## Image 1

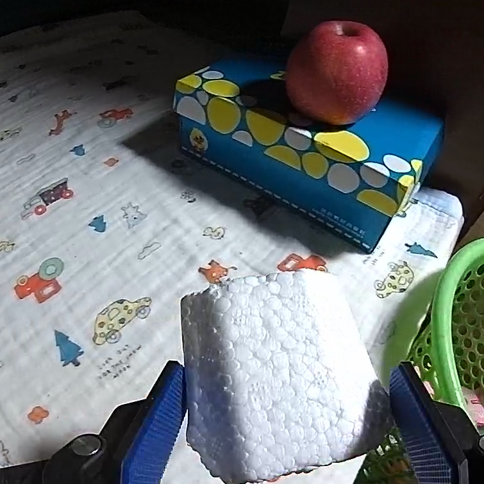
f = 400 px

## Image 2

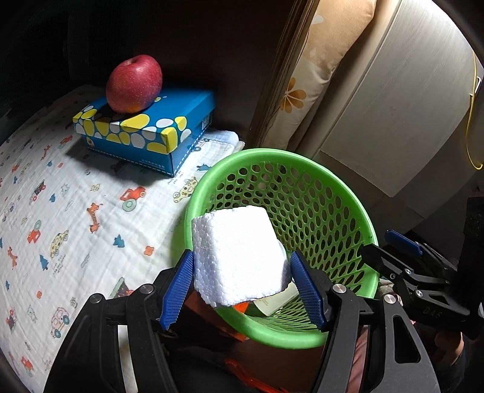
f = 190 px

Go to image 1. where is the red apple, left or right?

right

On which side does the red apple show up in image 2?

left

